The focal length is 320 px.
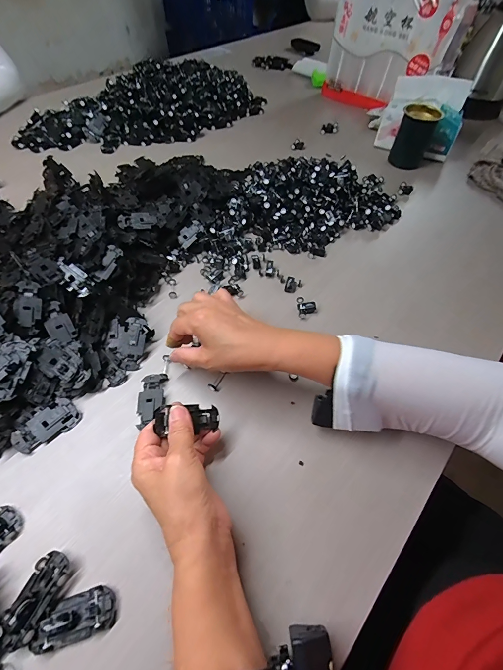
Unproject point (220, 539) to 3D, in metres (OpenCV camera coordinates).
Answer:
(-0.025, 0.163, 0.258)

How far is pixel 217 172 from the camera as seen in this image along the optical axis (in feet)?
1.968

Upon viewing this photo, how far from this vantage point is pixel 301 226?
55.3cm

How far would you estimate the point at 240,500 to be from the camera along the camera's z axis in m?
0.325

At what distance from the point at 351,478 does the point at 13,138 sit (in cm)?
93.7

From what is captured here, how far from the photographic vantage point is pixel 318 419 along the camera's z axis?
350 millimetres

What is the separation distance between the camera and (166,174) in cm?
58.6

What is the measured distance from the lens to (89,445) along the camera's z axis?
1.152ft

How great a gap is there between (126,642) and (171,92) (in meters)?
0.968

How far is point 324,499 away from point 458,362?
0.613ft

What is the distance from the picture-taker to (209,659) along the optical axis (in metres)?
0.212

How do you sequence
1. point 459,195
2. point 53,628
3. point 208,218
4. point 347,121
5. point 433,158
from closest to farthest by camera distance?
point 53,628, point 208,218, point 459,195, point 433,158, point 347,121

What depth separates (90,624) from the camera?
0.864 feet

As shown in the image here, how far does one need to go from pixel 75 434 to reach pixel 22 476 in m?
0.060

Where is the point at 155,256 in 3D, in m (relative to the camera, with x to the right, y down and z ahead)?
(-0.145, -0.119, 0.488)

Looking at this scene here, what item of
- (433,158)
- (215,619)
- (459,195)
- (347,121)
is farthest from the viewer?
(347,121)

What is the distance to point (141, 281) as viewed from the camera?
0.458 meters

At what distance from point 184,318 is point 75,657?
29.4 centimetres

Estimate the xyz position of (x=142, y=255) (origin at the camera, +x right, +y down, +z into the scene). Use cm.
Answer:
(-16.2, -11.9, 48.3)

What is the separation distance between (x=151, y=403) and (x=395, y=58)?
3.184ft

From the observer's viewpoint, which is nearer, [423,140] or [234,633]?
[234,633]

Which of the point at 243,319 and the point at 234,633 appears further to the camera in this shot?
the point at 243,319
